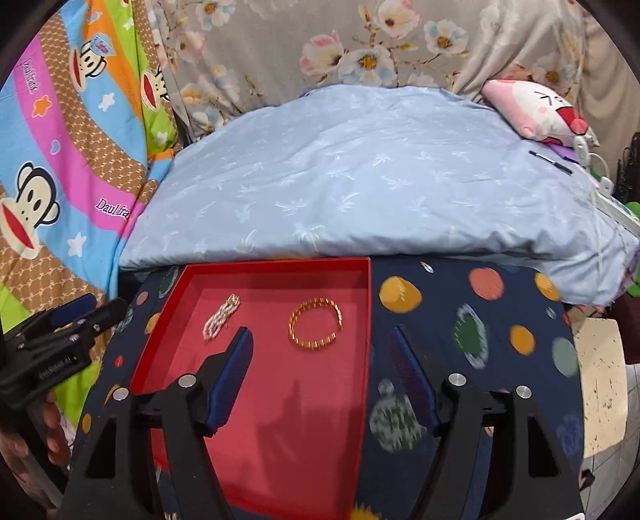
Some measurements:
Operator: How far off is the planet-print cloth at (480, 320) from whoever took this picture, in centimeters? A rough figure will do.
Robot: Close to 22 cm.
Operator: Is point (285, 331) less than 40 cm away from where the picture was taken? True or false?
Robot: true
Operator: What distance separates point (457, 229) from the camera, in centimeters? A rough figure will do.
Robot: 27 cm or so.
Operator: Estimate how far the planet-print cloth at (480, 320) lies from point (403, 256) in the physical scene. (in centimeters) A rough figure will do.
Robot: They're about 12 cm apart.
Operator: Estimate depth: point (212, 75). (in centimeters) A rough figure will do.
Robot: Around 71 cm.
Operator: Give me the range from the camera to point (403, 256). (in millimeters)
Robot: Depth: 301 mm.
